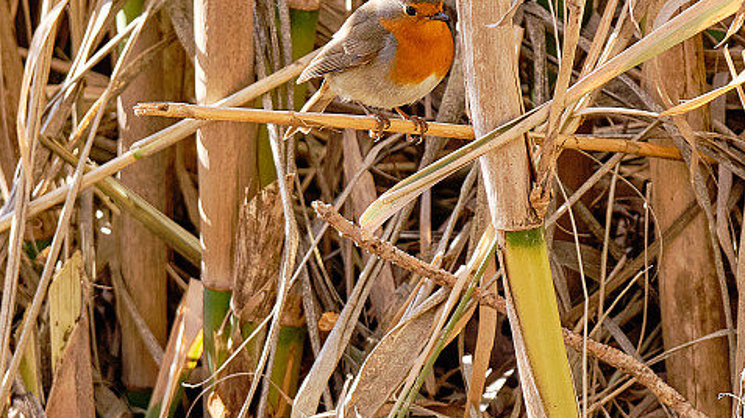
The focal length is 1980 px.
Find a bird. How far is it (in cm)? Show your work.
Position in the image: (386, 53)
Opposite edges: (302, 111), (442, 7)
Size in pixels = √((442 - 302)² + (111 - 7)²) = 174 px
Real size ≈ 12.2 cm
Depth = focal length × real size / size in pixels = 1980 × 12.2 / 174 = 138.8 cm
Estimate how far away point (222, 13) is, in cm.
128.4
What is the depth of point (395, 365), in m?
1.17
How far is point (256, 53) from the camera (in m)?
1.33
